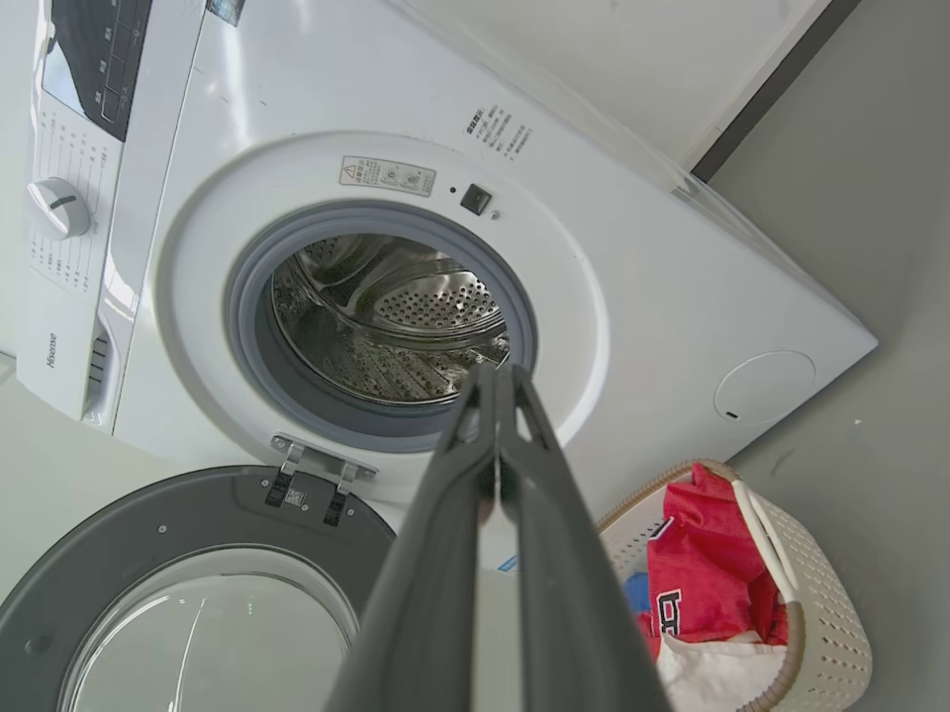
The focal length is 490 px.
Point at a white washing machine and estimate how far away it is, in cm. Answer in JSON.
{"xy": [332, 225], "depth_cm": 45.1}
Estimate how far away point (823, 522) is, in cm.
51.9
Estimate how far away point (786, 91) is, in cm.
88.3
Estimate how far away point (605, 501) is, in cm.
66.7
